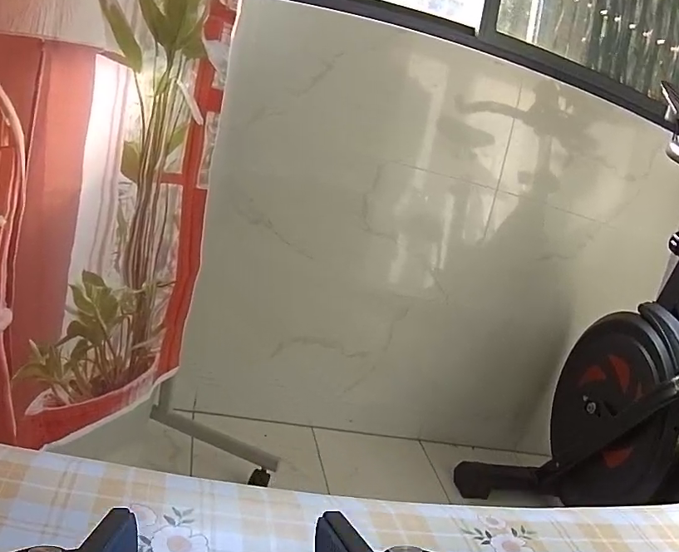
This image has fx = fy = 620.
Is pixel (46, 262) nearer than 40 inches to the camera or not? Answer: yes
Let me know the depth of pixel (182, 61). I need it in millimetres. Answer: About 953 millimetres.
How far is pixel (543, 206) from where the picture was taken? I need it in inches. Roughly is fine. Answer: Depth: 59 inches.
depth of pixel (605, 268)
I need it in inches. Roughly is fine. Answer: That's 62 inches.
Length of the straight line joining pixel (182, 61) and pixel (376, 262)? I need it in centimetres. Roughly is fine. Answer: That's roughly 67 centimetres.
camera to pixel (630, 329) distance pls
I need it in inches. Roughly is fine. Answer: About 51 inches from the camera.
